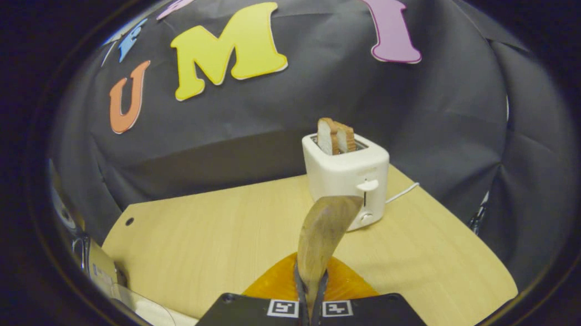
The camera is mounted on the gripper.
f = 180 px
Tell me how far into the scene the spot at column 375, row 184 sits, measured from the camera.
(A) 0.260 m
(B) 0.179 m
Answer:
(A)
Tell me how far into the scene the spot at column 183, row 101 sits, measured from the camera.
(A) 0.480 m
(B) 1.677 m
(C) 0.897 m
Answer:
(A)
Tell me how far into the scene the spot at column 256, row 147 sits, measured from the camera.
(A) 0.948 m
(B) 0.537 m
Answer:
(B)
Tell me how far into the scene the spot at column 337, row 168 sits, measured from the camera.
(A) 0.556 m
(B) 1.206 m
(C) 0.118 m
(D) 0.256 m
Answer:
(D)
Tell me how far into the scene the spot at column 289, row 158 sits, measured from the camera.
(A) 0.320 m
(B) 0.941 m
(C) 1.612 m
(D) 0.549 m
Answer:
(D)
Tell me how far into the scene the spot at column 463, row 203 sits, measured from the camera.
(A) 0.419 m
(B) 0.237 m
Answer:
(A)
